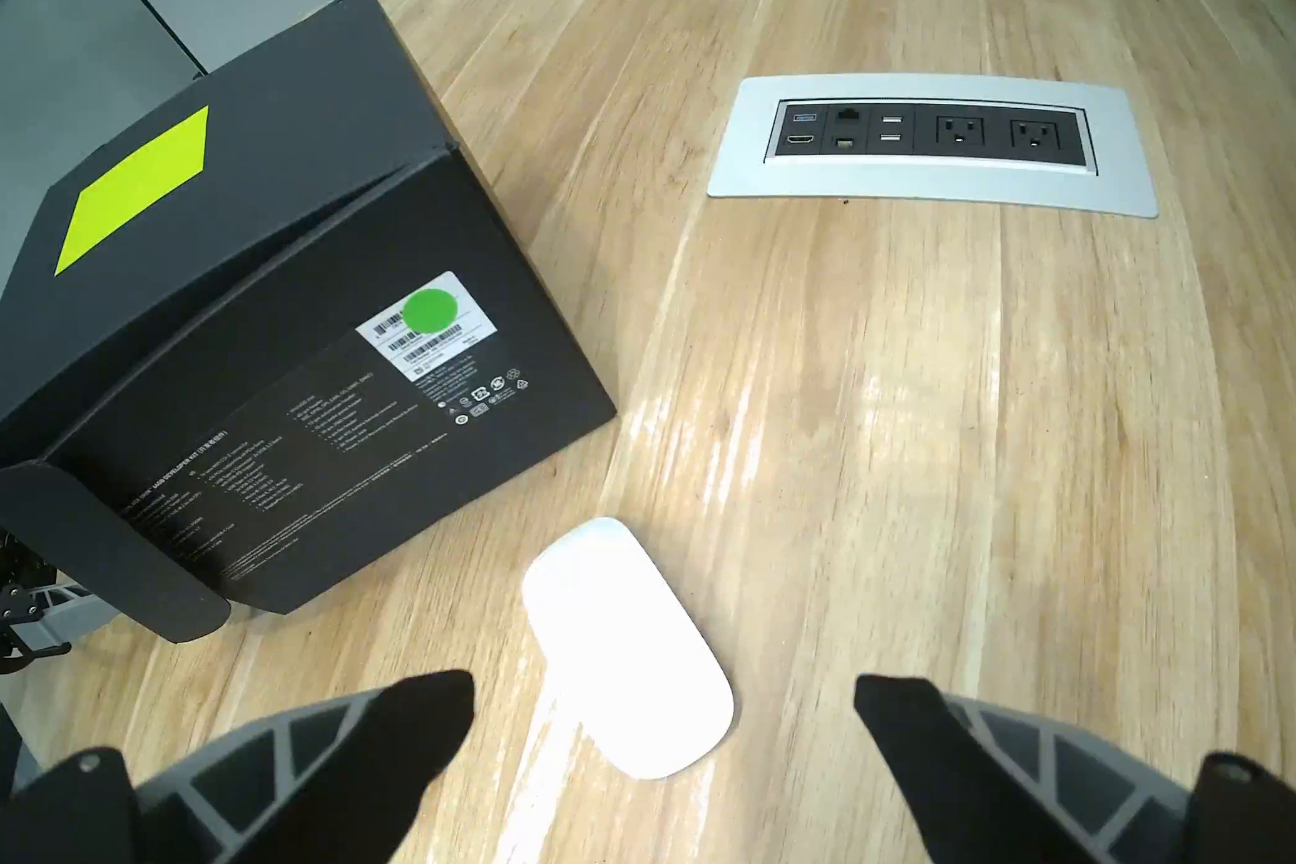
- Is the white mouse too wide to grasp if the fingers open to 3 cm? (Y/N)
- Y
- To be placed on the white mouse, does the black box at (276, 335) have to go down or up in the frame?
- Down
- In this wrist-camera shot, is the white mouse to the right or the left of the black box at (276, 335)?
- Right
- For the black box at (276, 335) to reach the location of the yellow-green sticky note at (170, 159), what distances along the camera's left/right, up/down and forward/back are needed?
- Left by 8 cm, up by 9 cm, forward by 2 cm
